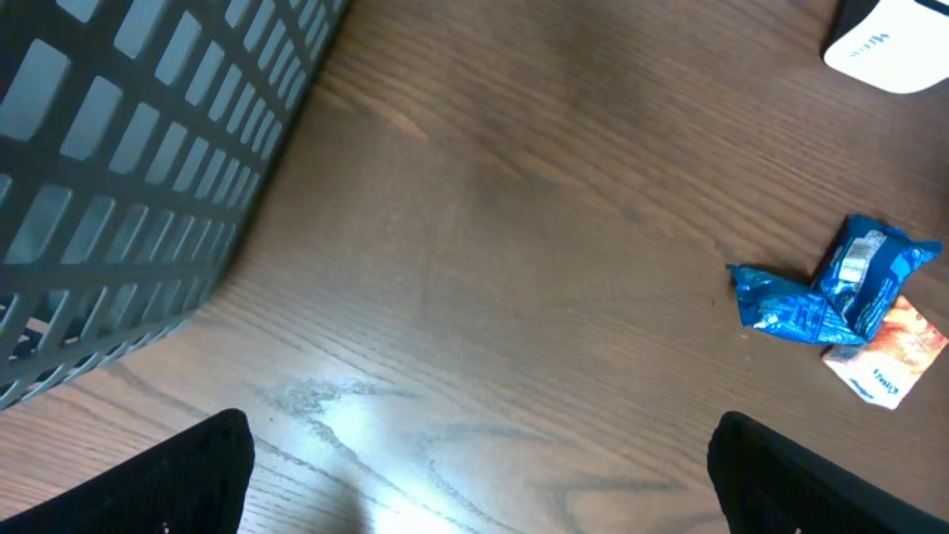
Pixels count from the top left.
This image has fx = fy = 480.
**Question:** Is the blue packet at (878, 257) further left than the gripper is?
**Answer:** No

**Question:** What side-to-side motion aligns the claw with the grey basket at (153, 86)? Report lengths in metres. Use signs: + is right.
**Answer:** -0.119

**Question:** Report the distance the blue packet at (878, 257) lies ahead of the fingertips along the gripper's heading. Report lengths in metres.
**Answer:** 0.254

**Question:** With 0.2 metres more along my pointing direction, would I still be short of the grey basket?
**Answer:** No

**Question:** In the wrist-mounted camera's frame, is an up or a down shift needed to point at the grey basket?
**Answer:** up

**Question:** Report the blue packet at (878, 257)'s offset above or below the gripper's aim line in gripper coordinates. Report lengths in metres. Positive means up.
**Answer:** -0.078

